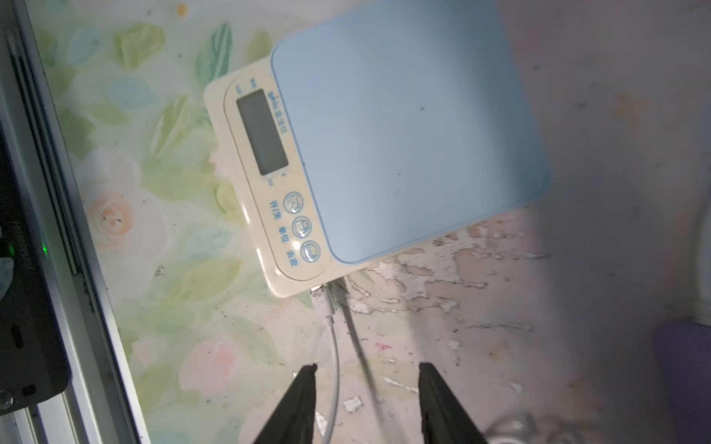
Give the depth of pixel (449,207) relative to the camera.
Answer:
14.0 centimeters.
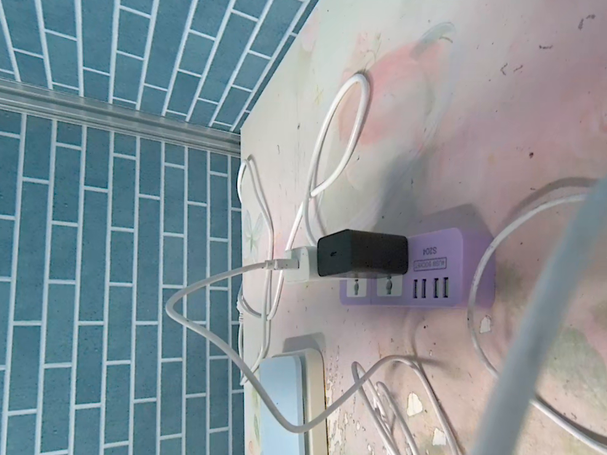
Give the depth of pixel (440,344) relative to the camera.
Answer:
30.0 centimeters.
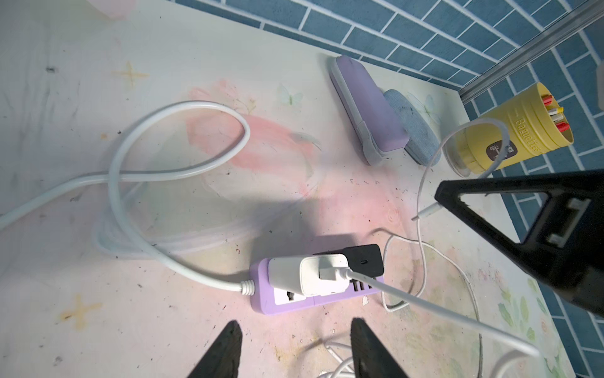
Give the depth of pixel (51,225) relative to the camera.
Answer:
16.3 centimeters.
